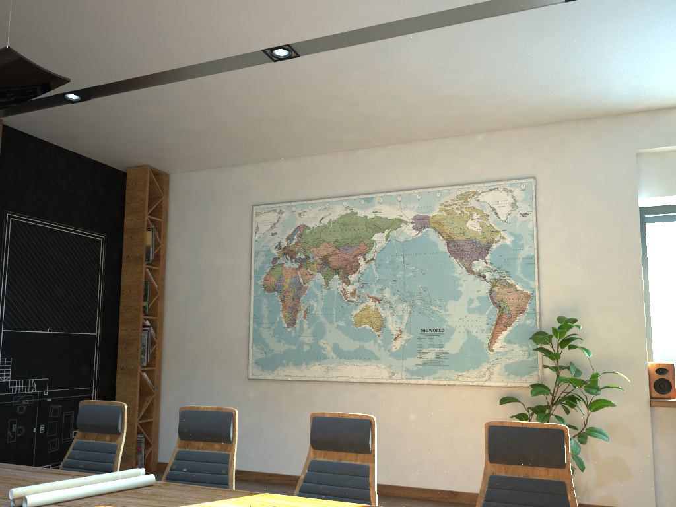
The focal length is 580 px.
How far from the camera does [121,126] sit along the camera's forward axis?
5.95m

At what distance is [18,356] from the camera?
5.96m

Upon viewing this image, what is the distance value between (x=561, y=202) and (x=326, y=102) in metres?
2.46

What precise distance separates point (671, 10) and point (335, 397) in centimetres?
453

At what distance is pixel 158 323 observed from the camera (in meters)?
7.24

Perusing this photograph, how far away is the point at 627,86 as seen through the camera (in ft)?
16.3

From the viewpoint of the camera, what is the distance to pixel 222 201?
23.7 feet

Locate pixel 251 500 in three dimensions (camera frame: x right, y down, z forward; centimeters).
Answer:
(-39, 98, 262)

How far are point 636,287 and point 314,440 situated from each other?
3.64 m

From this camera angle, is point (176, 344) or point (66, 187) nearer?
point (66, 187)

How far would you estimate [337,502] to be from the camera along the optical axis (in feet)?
8.52

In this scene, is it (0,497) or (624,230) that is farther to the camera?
(624,230)

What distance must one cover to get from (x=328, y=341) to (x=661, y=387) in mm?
3246

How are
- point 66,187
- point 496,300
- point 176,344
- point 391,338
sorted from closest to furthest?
1. point 496,300
2. point 391,338
3. point 66,187
4. point 176,344

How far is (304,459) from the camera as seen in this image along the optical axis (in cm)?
641

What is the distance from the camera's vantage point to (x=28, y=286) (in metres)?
6.11

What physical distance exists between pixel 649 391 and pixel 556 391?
794mm

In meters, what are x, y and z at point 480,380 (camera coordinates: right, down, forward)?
(1.40, 0.99, 5.77)

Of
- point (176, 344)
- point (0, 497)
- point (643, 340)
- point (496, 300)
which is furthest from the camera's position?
point (176, 344)

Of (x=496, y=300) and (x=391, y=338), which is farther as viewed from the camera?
(x=391, y=338)

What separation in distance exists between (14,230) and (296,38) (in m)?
3.68

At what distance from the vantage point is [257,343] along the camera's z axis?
6.78 m

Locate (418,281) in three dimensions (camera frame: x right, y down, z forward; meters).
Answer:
(0.85, 0.01, 6.12)
